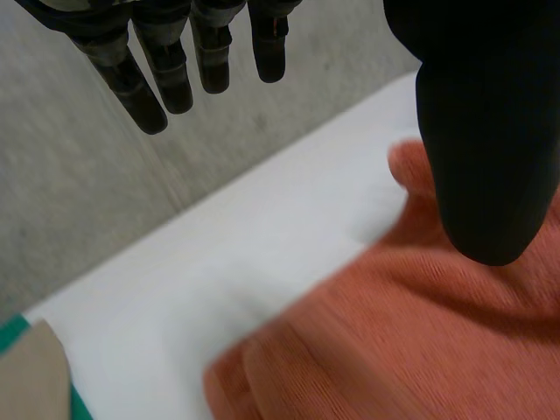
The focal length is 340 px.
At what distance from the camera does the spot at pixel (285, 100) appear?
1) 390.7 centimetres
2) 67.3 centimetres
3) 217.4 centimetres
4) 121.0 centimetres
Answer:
2)
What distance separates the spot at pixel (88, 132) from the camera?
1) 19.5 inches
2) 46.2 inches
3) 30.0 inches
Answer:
1)
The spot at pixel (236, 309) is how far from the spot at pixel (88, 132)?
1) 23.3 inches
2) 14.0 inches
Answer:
2)
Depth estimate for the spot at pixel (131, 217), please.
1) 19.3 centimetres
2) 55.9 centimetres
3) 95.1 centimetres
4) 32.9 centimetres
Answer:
2)
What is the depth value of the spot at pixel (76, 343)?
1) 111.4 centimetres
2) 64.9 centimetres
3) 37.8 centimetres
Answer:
3)
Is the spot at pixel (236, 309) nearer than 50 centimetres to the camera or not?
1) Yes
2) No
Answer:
1)
